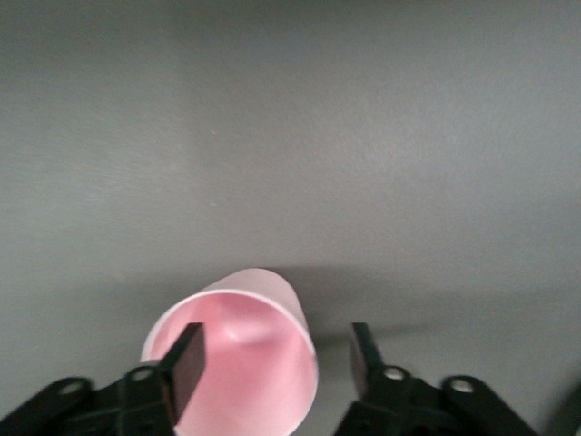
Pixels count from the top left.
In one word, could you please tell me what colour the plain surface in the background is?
Grey

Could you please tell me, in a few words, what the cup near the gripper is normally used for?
Holding drinks

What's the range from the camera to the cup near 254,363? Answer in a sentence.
I'd say 19.3 cm.

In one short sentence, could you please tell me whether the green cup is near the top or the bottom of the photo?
The cup is pink rather than green, and it is near the bottom.

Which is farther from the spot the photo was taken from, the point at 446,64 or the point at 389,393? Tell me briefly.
Farther: the point at 446,64

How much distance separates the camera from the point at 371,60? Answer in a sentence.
It's roughly 22.0 cm from the lens.

